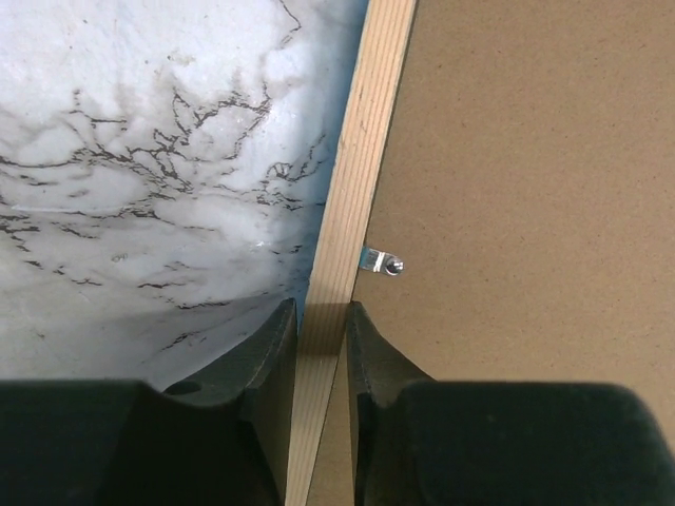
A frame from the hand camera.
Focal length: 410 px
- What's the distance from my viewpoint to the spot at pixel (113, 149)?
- 0.113 m
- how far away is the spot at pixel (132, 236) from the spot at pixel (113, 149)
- 0.025 m
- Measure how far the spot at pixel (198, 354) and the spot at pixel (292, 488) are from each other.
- 0.061 m
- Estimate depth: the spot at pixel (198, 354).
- 0.141 m
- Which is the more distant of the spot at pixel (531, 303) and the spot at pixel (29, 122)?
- the spot at pixel (531, 303)
